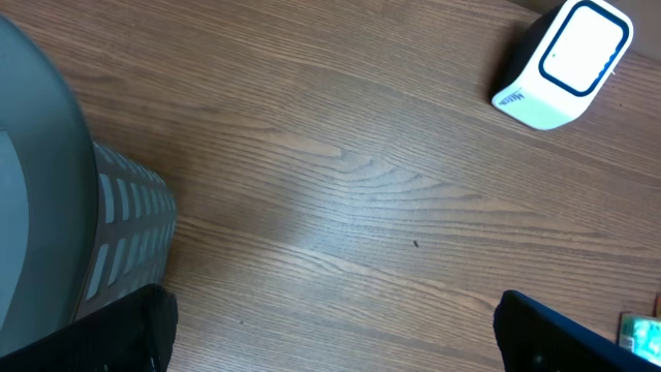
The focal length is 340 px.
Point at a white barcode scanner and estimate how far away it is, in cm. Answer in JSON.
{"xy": [576, 40], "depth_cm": 35.6}
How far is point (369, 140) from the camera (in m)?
0.40
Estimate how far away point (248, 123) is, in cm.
38.1
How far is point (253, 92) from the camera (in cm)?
38.4
